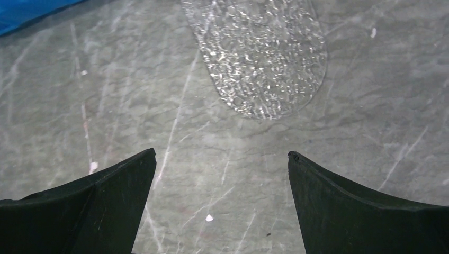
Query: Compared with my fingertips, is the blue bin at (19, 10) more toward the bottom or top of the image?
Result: Top
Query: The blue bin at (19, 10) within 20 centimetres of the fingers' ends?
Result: No
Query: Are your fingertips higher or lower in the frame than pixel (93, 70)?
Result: Lower
